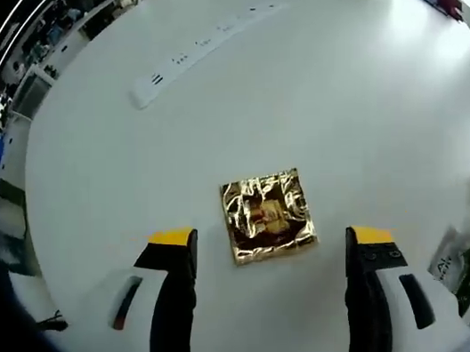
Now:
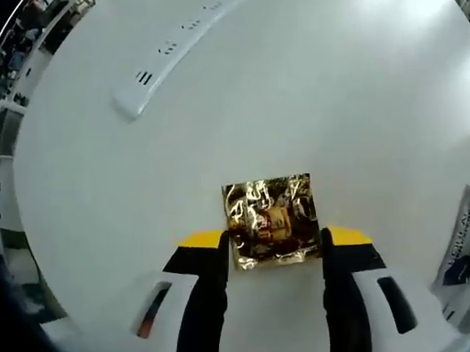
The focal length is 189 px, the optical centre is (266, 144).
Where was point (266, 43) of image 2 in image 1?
[257, 63]
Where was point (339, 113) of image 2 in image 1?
[304, 129]
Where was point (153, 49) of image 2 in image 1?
[168, 57]
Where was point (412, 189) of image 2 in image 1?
[373, 216]
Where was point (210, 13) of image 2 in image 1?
[222, 33]
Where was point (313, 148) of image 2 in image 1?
[270, 155]
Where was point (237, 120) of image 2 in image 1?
[214, 122]
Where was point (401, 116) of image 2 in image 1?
[373, 140]
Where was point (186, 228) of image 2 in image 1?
[153, 199]
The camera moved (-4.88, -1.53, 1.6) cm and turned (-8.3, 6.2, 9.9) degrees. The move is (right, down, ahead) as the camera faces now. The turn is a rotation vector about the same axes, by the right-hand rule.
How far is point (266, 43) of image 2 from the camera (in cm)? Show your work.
In image 1: (257, 63)
Lens distortion: too large to triangulate
Estimated depth: about 16.5 cm
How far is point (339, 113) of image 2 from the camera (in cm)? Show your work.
In image 1: (304, 129)
Lens distortion: small
With the camera's turn undone = (304, 129) rotated by (8.3, -6.2, -9.9) degrees = (278, 97)
Disparity in x = 278 - 339 = -61 px
Pixels from centre = 278 - 266 = 12 px
Depth = (focal length * move right - pixels from centre * move ahead) / disparity = (189 * (-4.88) - 12 * 1.6) / (-61) = (-922.32 - 19.2) / (-61) = -941.52 / (-61) = 15.4 cm
